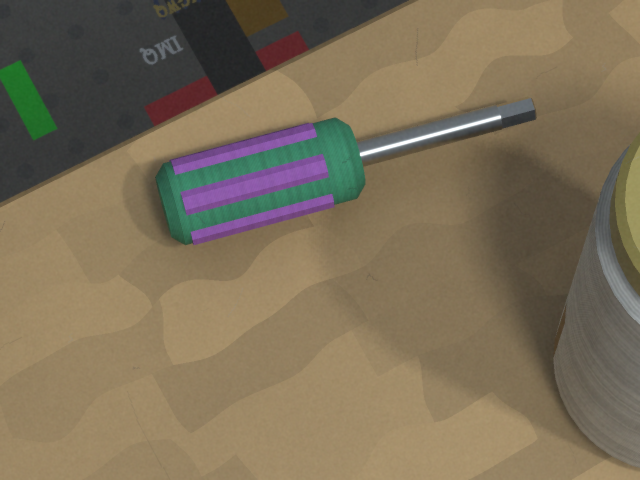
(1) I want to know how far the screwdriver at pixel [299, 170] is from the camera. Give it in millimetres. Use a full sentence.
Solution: From the look of it, the screwdriver at pixel [299, 170] is 665 millimetres from the camera.
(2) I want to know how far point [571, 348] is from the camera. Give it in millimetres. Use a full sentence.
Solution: From the look of it, point [571, 348] is 630 millimetres from the camera.
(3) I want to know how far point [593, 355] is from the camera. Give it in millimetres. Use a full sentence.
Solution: From the look of it, point [593, 355] is 608 millimetres from the camera.
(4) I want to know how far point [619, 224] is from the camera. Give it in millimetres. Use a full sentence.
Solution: From the look of it, point [619, 224] is 549 millimetres from the camera.
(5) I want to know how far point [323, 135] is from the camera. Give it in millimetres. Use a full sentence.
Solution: From the look of it, point [323, 135] is 670 millimetres from the camera.
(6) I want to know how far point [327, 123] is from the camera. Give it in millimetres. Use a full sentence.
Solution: From the look of it, point [327, 123] is 673 millimetres from the camera.
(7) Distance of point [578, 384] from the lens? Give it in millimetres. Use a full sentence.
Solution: In this image, the depth of point [578, 384] is roughly 637 millimetres.
